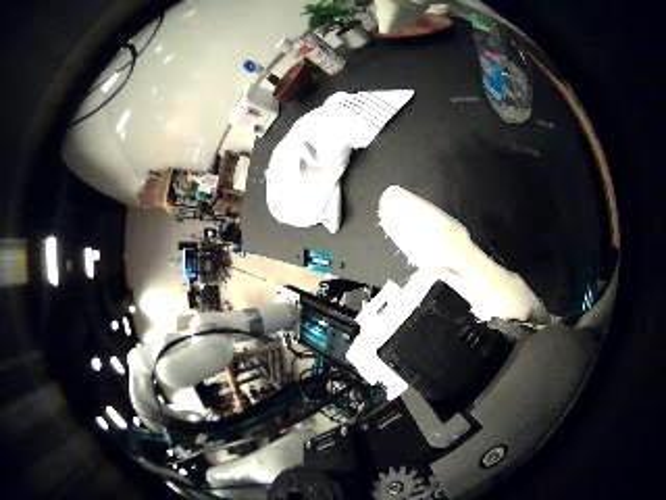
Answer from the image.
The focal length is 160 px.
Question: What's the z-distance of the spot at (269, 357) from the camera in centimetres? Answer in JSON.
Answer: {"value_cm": 222.0}

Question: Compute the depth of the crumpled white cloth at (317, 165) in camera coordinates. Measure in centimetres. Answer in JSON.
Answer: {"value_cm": 27.7}

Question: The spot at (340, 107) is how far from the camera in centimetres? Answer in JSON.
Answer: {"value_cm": 25.4}

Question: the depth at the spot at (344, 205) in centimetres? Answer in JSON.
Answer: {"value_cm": 30.2}

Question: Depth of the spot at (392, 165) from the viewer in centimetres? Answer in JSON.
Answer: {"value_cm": 23.5}

